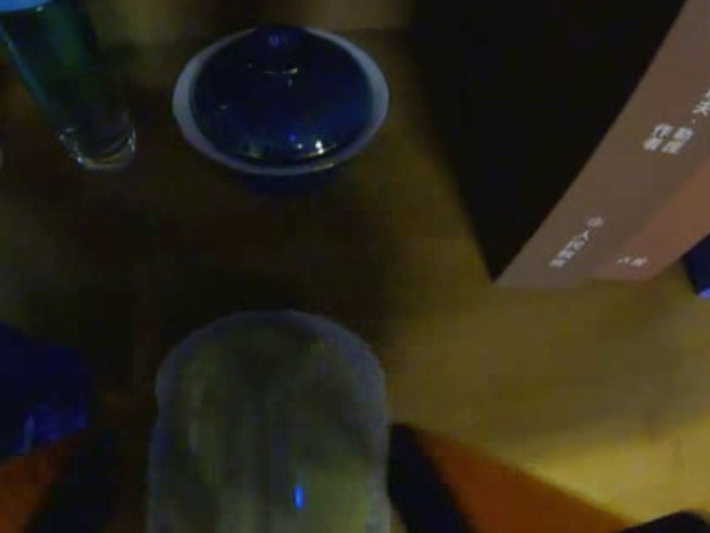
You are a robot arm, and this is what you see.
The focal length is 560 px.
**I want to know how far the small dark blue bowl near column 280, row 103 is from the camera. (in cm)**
The small dark blue bowl near column 280, row 103 sits about 17 centimetres away.

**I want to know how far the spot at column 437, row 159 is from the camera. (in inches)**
Around 9 inches.

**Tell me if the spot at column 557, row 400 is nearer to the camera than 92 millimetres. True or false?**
false

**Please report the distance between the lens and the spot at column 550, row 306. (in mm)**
I'd say 206 millimetres.

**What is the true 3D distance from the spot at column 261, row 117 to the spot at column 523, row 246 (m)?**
Somewhere around 0.10 metres.

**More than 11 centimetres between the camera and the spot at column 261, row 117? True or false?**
true

